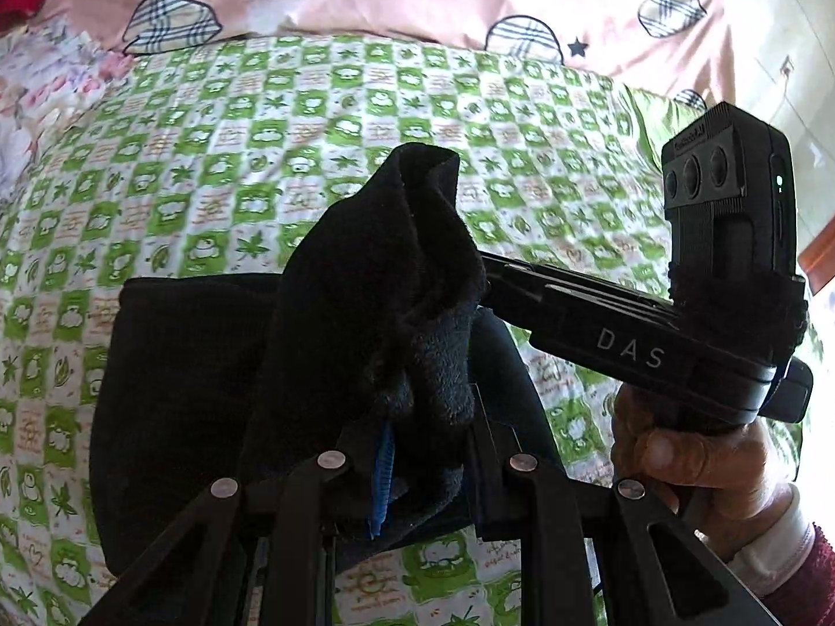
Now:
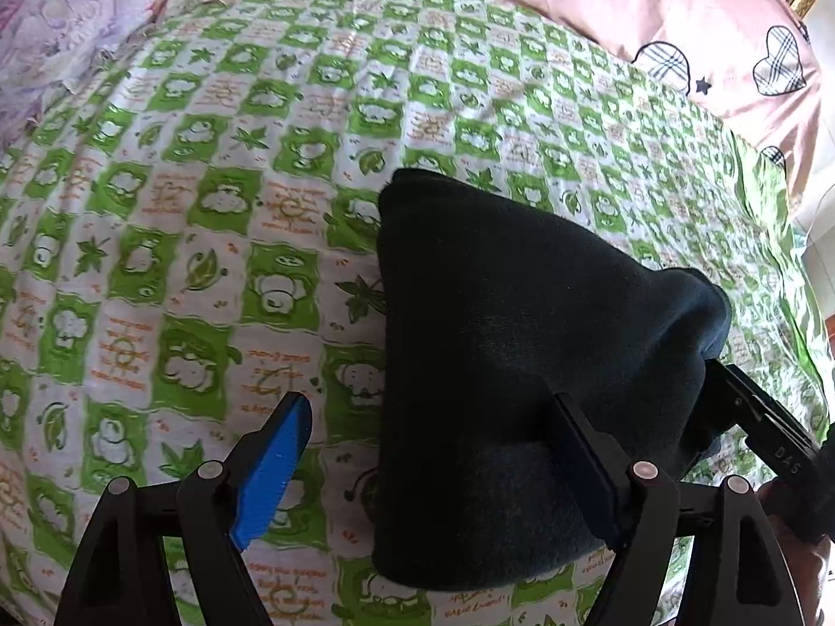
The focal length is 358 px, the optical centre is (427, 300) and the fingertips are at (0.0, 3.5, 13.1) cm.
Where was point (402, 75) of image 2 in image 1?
[199, 160]
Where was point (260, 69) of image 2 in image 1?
[95, 193]
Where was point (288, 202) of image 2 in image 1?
[103, 311]
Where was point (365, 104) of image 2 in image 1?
[164, 204]
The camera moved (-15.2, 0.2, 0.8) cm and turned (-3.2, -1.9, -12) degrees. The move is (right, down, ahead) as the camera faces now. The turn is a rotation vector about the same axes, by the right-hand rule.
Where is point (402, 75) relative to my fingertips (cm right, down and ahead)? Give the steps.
Same point in image 1: (199, 160)
Lens distortion: too large to triangulate
Depth ≈ 25.9 cm
Right of the camera ≈ -2.1 cm
Down from the camera ≈ -19.1 cm
From the fingertips = (right, down, depth) − fingertips = (-2.1, -19.1, 25.9) − (0.0, 3.5, 13.1) = (-2.1, -22.6, 12.8) cm
Between the fingers? no
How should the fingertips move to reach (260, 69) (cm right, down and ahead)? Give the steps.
Same point in image 1: (95, 193)
Lens distortion: too large to triangulate
Depth ≈ 21.4 cm
Right of the camera ≈ -13.0 cm
Down from the camera ≈ -18.1 cm
From the fingertips = (right, down, depth) − fingertips = (-13.0, -18.1, 21.4) − (0.0, 3.5, 13.1) = (-13.0, -21.6, 8.3) cm
Between the fingers? no
